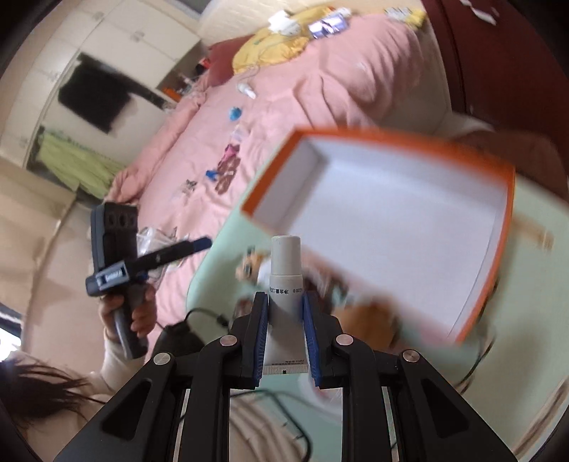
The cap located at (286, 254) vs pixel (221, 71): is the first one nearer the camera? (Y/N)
Y

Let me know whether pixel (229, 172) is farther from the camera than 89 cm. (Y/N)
N

